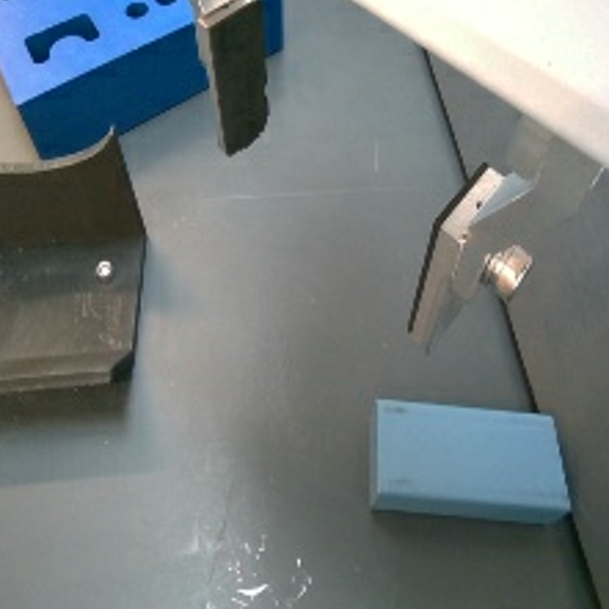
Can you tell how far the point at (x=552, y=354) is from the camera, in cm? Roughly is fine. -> Depth: 26 cm.
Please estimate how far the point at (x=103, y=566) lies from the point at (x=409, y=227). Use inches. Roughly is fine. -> About 10 in apart.
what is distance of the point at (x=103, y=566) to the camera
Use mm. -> 225 mm from the camera.
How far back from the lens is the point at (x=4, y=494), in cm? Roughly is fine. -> Its depth is about 24 cm.
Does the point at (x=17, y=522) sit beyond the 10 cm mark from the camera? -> yes
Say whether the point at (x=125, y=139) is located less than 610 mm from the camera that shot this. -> yes
